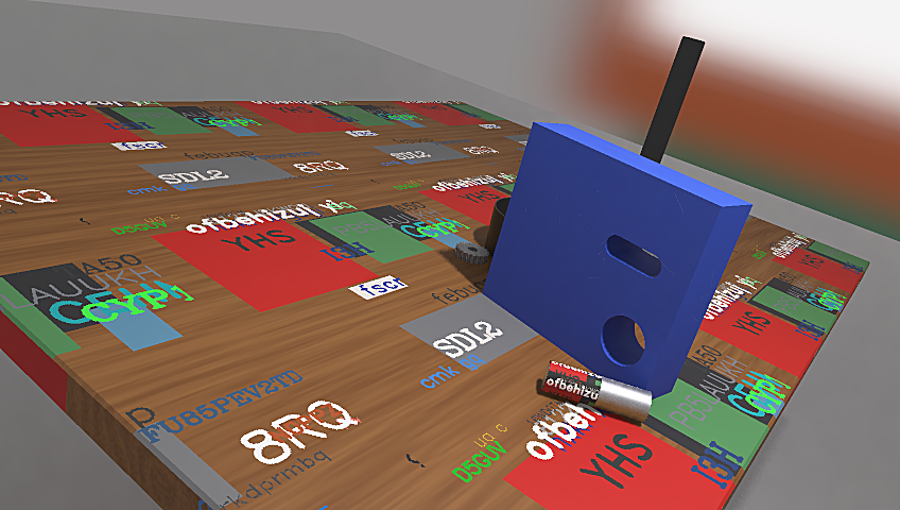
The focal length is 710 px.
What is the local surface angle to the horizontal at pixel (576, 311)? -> 90°
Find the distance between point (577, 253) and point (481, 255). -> 5.8 inches
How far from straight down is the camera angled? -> 68°
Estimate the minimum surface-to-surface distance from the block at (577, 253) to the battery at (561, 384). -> 0.3 inches
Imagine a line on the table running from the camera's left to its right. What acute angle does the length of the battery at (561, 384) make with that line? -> 11°
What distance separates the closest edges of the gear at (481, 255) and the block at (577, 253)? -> 1.8 inches
